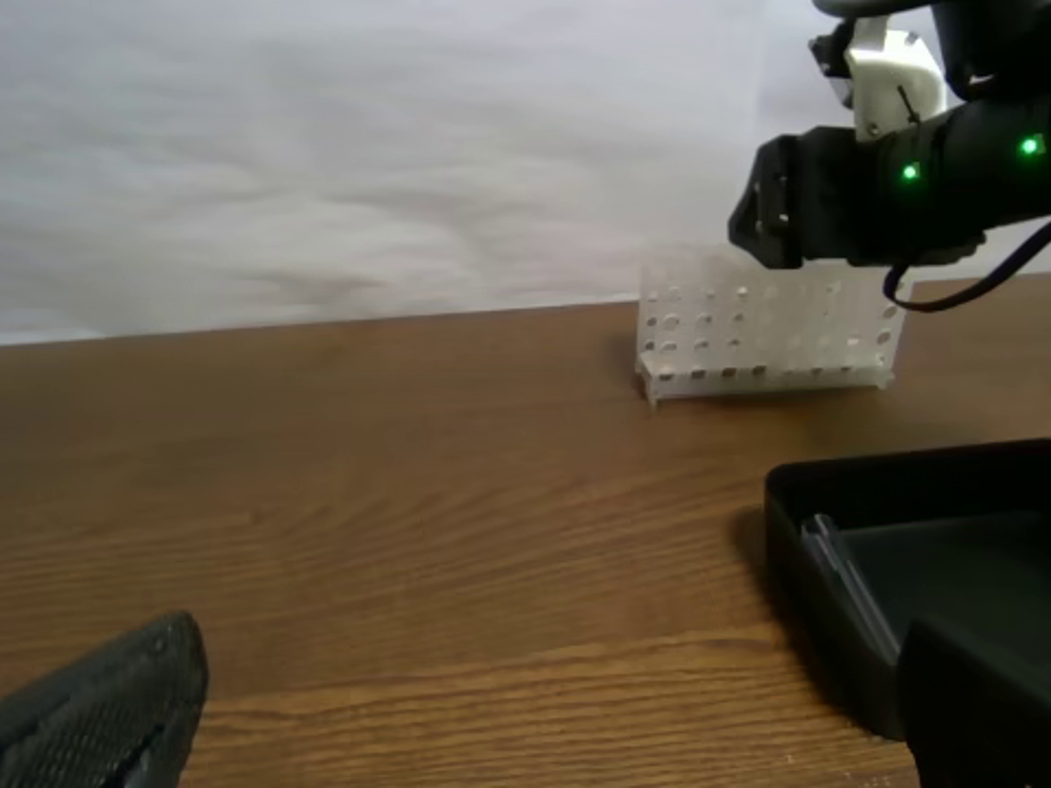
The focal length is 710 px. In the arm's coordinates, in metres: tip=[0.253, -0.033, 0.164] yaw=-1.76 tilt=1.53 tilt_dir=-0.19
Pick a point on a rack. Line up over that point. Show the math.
Rack: pixel (769, 346)
Where the gripper would land: below the image
Gap right in the image ≈ 0.144 m
Gap up in the image ≈ 0.382 m
Image right, in the arm's axes = (cos(yaw), sin(yaw)) = (cos(-1.76), sin(-1.76)) = (-0.188, -0.982)
Image up, in the arm's axes = (-sin(yaw), cos(yaw)) = (0.982, -0.188)
Move = gap right * image right + gap up * image up = 0.144 * (-0.188, -0.982) + 0.382 * (0.982, -0.188) = (0.348, -0.213) m
Target = tip + move = (0.253, -0.033) + (0.348, -0.213) = (0.601, -0.246) m
Length of the move = sqrt(0.348^2 + (-0.213)^2) = 0.408 m
Lined up before moving (within 0.02 m)? 0.408 >= 0.02, so no
